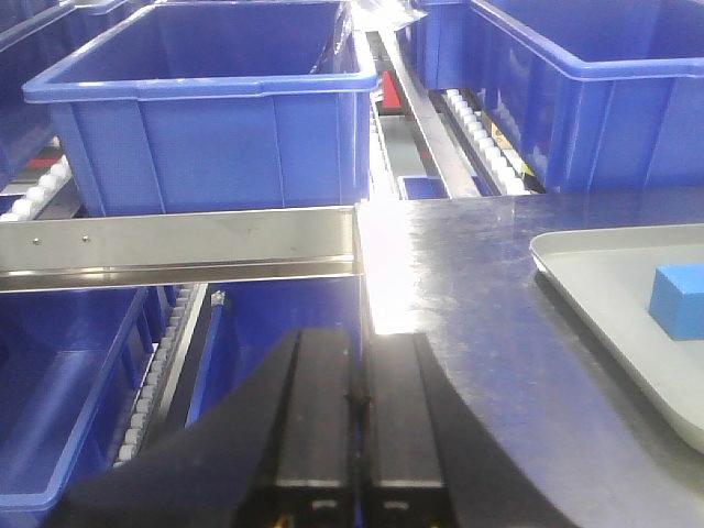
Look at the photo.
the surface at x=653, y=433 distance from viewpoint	0.292 meters
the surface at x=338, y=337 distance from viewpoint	0.120 meters
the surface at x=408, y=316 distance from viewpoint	0.398 meters
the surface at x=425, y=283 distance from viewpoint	0.441 meters
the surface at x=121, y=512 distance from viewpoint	0.059 meters
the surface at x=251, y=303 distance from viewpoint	1.191 meters
